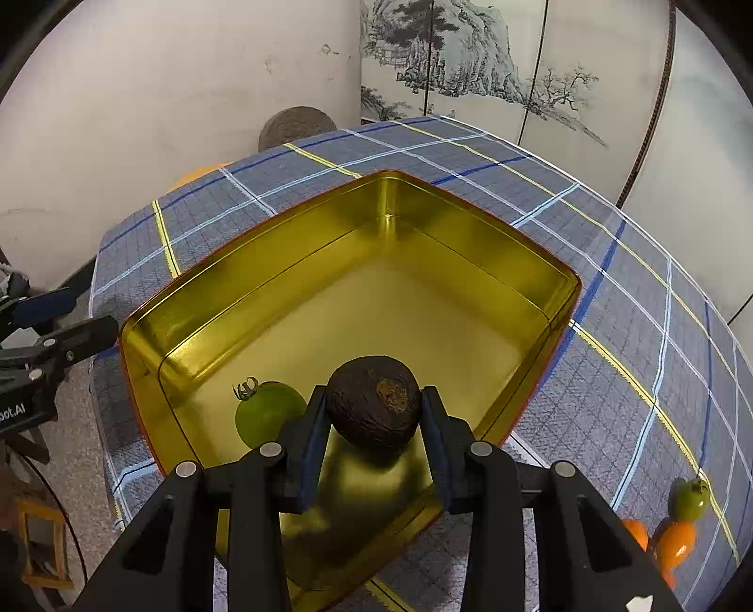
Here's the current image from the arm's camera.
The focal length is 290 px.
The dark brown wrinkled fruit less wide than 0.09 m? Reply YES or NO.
YES
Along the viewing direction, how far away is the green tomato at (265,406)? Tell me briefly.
The depth of the green tomato at (265,406) is 0.118 m.
